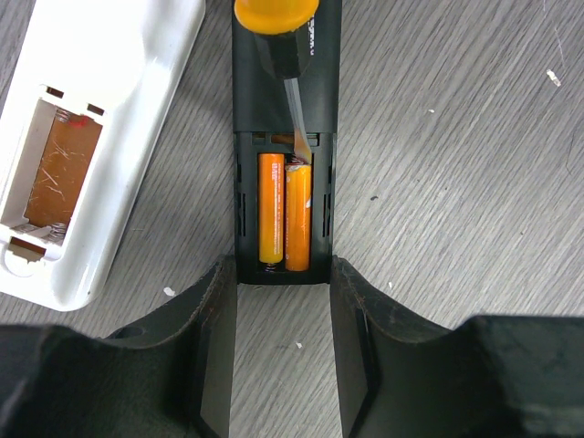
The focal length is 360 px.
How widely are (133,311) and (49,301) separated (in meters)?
0.03

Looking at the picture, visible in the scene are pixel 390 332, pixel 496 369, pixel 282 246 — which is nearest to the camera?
pixel 496 369

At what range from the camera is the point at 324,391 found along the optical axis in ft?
0.55

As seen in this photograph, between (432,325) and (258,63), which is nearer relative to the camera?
(432,325)

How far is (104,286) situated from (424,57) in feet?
0.53

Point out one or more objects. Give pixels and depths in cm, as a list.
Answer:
- black remote (284, 138): 13.7 cm
- screwdriver blade (296, 124): 13.2 cm

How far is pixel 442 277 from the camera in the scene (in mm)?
162

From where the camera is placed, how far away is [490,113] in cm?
15.0

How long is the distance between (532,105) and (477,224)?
5.5 cm

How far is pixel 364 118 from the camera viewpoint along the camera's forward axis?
14.6 centimetres

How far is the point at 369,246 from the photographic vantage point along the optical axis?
156 mm

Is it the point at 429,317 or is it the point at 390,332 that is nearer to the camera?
the point at 390,332

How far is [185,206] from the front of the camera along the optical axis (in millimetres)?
146

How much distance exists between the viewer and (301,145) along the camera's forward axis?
135 millimetres

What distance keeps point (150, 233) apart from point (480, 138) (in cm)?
14.4

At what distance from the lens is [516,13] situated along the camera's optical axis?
14.3 cm

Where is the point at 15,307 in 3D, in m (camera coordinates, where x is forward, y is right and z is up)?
(0.148, -0.116, -0.036)

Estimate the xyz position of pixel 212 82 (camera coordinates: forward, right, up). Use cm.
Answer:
(13.9, -3.1, 5.4)
